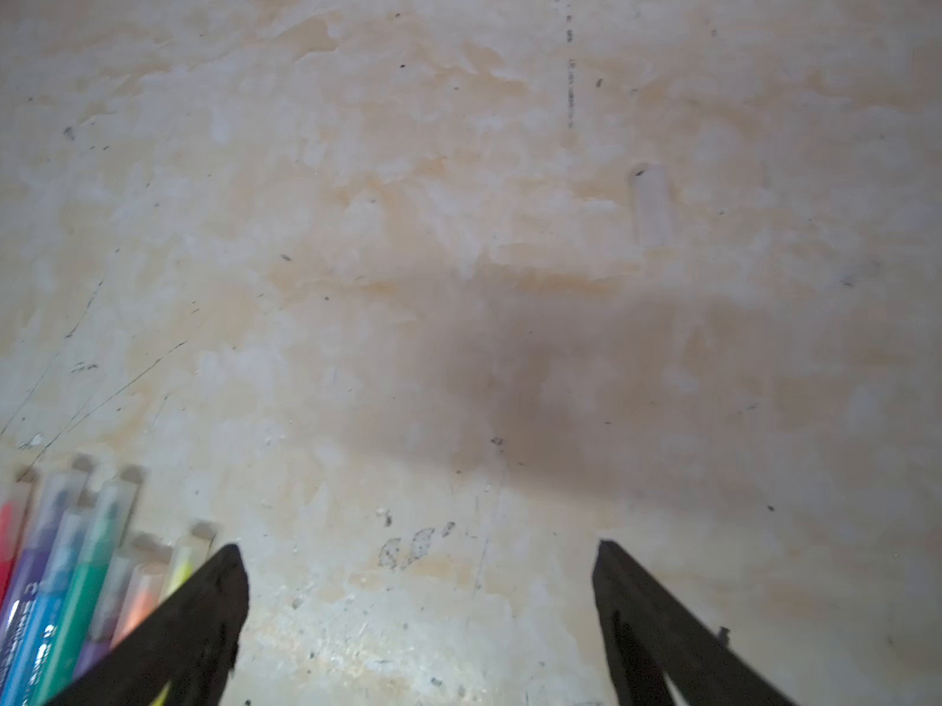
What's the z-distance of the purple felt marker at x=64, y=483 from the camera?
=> 0.21 meters
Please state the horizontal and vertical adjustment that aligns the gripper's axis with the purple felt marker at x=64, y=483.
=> 0.19 meters to the left / 0.07 meters down
